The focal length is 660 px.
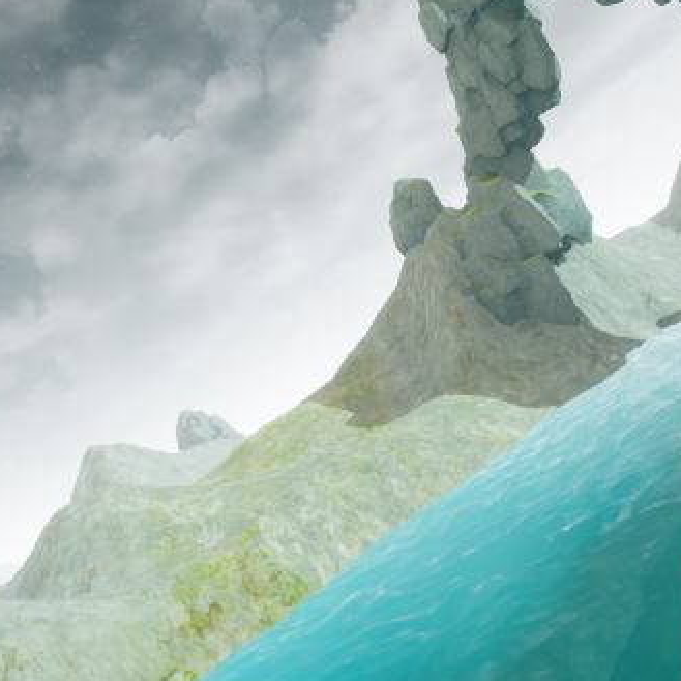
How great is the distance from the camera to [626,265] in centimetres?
5267

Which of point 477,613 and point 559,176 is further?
point 559,176

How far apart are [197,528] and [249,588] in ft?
18.9

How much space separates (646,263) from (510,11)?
26066mm

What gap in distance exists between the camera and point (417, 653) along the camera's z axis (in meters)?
23.5

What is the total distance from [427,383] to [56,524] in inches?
988

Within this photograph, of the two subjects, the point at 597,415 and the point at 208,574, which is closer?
the point at 208,574

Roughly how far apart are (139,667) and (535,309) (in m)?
32.0

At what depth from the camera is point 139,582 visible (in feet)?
91.4

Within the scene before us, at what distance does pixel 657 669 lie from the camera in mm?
21644

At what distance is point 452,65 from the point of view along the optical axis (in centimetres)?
4925

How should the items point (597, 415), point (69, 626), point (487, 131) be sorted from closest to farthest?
point (69, 626)
point (597, 415)
point (487, 131)

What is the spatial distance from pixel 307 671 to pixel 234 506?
34.4ft

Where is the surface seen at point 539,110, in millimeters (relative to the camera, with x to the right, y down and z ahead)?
(13884, -16137, 48047)

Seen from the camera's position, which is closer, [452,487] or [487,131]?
[452,487]

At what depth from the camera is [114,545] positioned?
101 feet

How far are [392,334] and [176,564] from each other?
28749 mm

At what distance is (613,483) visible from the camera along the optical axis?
31.3 metres

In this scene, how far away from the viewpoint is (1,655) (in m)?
22.2

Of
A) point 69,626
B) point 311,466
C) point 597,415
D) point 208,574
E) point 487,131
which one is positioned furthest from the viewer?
point 487,131

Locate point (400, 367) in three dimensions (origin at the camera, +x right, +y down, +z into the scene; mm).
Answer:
(4315, 2107, 49530)

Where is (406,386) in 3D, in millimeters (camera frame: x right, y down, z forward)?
(4580, 3349, 47478)

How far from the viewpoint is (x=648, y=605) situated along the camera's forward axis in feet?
85.6
